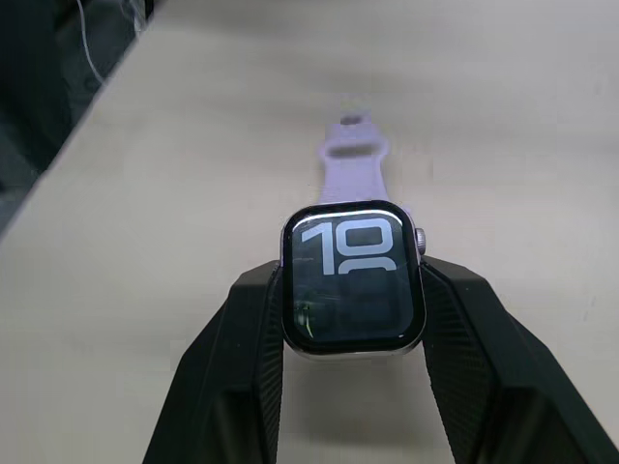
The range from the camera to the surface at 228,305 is 3.0 inches.
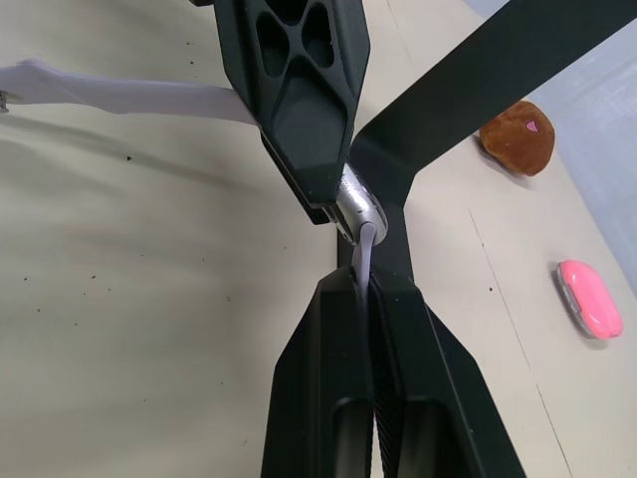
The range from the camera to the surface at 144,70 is 6.7 inches.
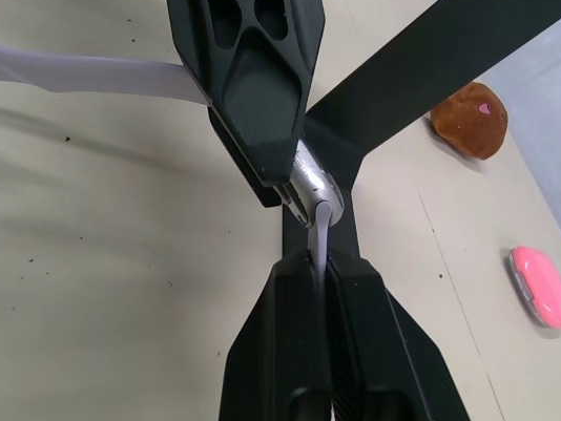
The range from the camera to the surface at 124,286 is 5.4 inches.
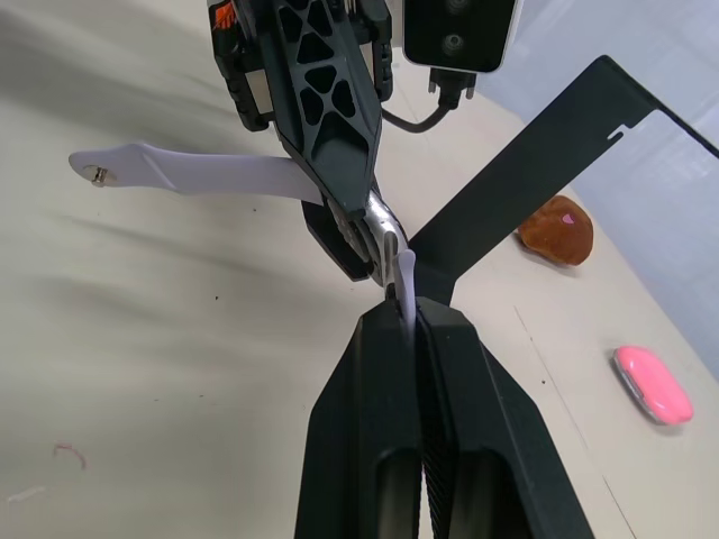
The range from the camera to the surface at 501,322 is 13.4 inches.
